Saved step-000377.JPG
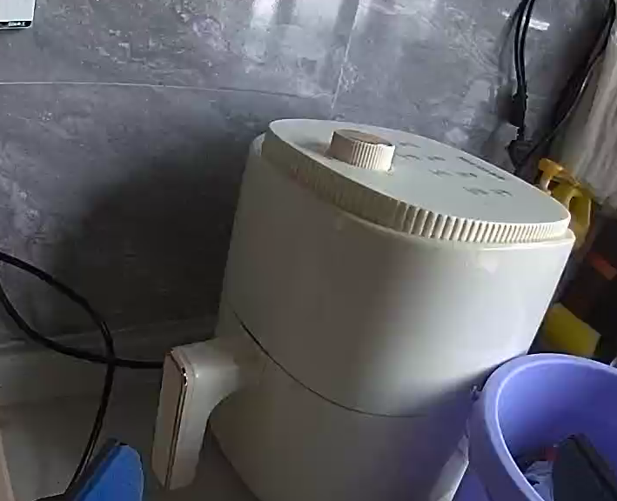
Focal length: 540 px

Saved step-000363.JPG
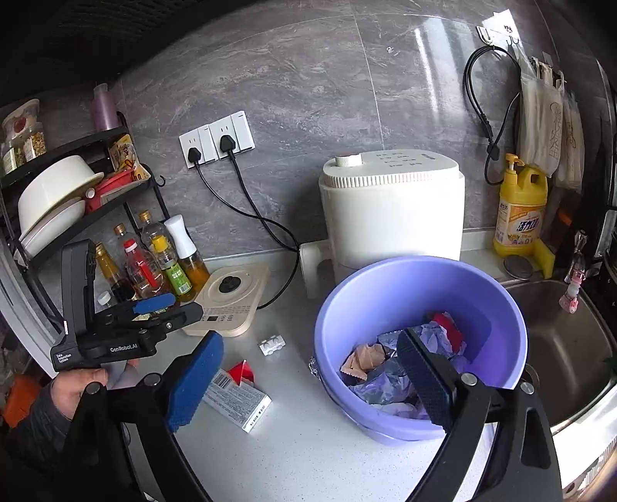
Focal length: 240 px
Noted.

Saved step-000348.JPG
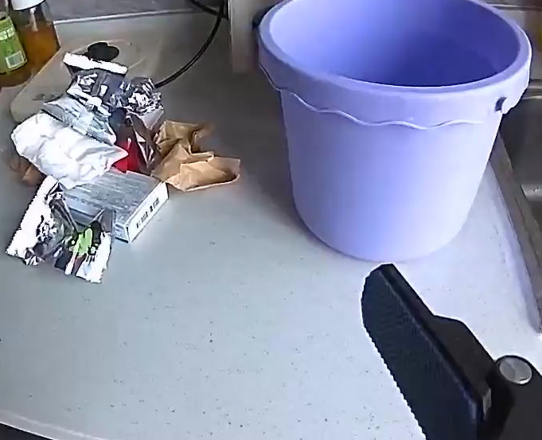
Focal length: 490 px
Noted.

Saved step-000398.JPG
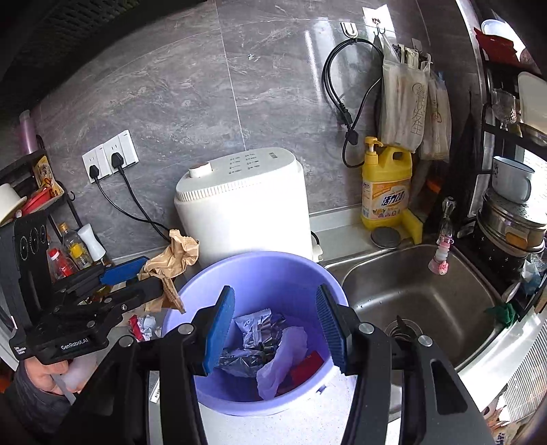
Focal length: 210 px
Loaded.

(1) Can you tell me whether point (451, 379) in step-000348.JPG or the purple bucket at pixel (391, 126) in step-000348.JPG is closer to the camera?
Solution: Should be point (451, 379) in step-000348.JPG.
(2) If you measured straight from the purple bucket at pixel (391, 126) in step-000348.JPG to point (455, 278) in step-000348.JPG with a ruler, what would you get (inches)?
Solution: They're about 6.2 inches apart.
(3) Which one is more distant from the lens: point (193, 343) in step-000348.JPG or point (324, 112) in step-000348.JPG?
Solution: Point (193, 343) in step-000348.JPG is more distant.
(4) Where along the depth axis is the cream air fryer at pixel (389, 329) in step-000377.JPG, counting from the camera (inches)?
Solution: Roughly 10.7 inches from the viewpoint.
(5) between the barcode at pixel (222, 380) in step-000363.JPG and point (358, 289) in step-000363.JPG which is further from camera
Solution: I think the barcode at pixel (222, 380) in step-000363.JPG.
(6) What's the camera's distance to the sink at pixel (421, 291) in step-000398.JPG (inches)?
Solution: Looks like 19.0 inches.
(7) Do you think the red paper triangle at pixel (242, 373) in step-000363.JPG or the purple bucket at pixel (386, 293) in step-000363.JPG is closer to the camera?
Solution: The purple bucket is in front.
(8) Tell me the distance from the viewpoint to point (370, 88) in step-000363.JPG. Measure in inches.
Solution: It's 13.8 inches away.
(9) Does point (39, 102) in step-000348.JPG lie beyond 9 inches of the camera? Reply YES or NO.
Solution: YES
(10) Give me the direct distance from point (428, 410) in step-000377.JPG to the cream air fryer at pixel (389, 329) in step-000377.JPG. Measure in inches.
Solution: 2.6 inches
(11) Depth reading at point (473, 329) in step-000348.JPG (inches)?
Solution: I'd say 13.1 inches.
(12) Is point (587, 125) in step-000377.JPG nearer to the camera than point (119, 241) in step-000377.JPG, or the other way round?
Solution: Pretty sure it's point (119, 241) in step-000377.JPG.
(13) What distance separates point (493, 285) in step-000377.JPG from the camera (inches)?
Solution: It's 10.9 inches away.
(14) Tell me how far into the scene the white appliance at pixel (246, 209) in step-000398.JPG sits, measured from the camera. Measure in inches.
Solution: It's 10.4 inches away.
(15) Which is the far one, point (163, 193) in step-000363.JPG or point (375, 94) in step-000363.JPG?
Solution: Point (163, 193) in step-000363.JPG, by depth.
